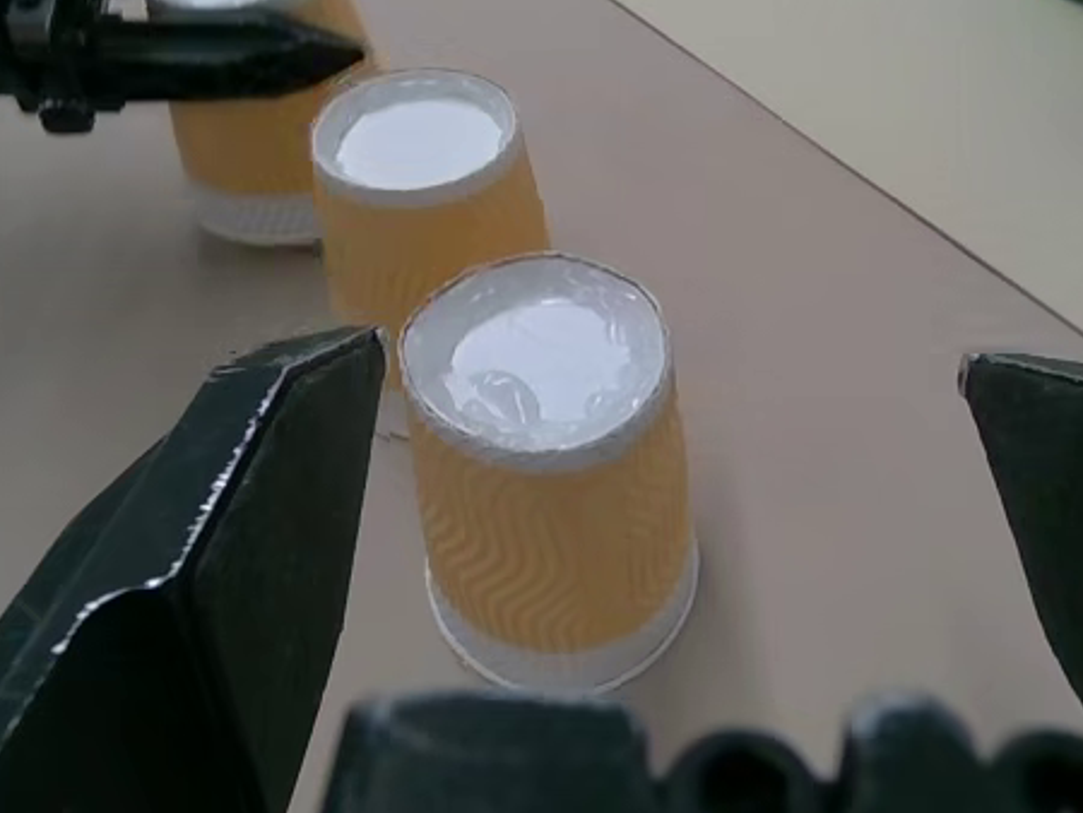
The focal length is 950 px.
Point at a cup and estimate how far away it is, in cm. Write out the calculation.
Pixel: (537, 364)
Endpoints: (419, 492), (684, 458)
Span in the image = sqrt((684 - 419)**2 + (492 - 458)**2) = 267 px
Real span ~ 5.3 cm
Depth = focal length * real span / span in the image = 950 * 5.3 / 267 = 18.9 cm
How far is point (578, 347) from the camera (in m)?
0.18
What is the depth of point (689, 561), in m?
0.22
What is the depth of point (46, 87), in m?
0.25
